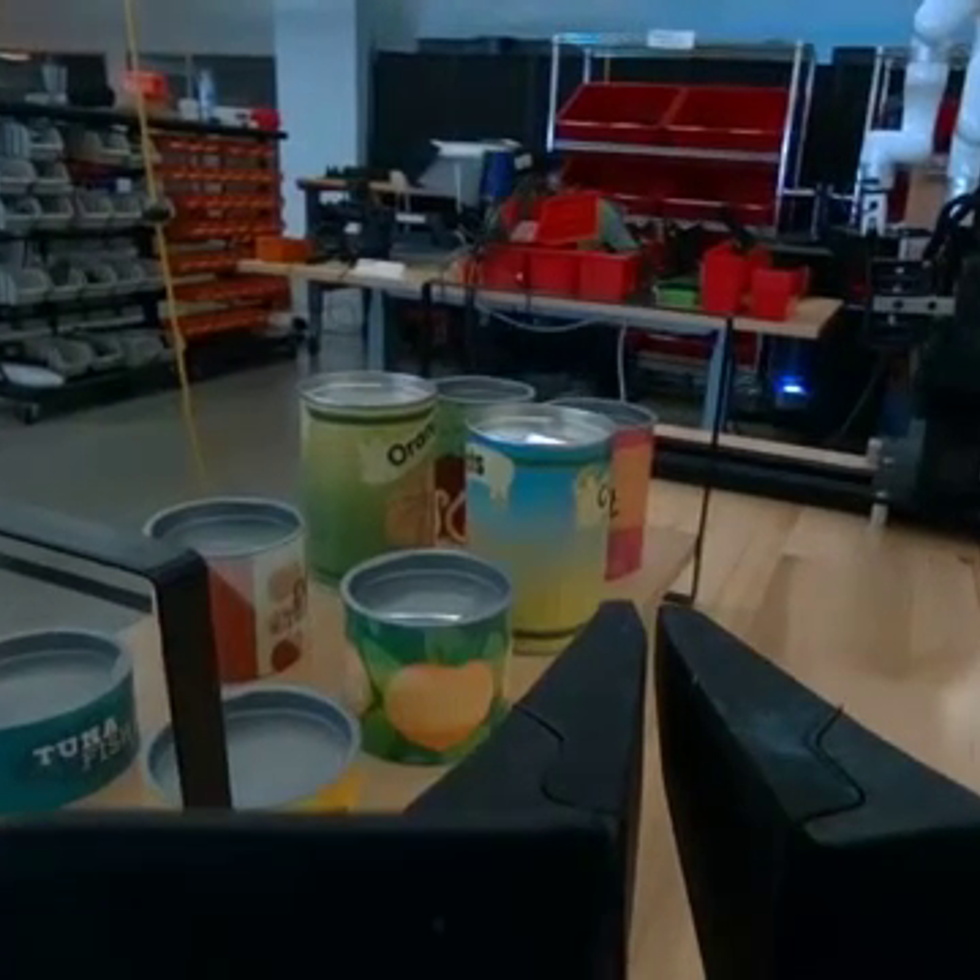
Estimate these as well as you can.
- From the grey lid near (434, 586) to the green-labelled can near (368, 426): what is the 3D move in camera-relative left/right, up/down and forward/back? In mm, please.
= 42 left / 69 up / 66 forward
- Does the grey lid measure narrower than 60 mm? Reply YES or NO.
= YES
